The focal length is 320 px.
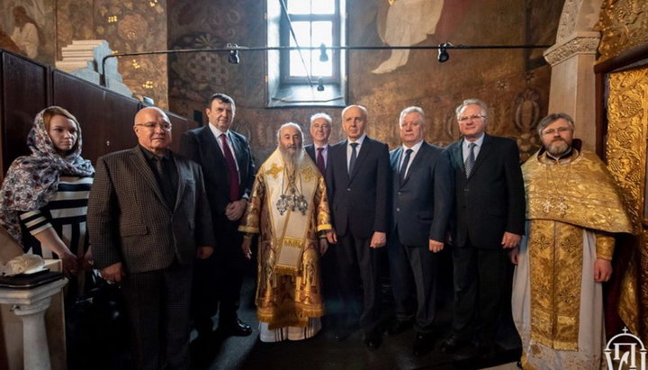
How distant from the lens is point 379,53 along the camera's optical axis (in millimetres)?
7160

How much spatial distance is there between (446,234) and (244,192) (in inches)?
74.1

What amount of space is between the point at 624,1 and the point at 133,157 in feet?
14.2

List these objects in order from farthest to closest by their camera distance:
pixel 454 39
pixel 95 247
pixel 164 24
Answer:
pixel 164 24
pixel 454 39
pixel 95 247

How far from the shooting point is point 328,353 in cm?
276

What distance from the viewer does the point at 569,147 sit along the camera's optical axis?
248cm

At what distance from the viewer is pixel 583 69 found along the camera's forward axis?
319 cm

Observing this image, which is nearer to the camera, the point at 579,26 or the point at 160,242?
the point at 160,242

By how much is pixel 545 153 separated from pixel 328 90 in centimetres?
608

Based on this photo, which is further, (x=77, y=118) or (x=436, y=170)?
(x=77, y=118)

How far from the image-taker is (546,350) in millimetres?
2535

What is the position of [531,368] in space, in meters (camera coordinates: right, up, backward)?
(1.67, -1.48, -2.57)

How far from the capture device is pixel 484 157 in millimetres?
2555

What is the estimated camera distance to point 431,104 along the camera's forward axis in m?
6.25

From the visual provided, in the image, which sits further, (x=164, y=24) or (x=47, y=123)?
(x=164, y=24)

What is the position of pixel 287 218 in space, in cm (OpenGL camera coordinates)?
(-32, -29, -282)

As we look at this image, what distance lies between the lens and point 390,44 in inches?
269

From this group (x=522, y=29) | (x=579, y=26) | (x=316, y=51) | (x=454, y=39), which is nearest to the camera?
(x=579, y=26)

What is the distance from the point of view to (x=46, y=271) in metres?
1.85

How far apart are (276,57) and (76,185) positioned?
22.0 ft

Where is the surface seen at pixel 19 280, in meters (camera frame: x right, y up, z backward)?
(-1.66, -0.52, -1.74)

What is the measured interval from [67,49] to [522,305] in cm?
639

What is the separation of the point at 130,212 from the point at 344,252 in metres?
1.72
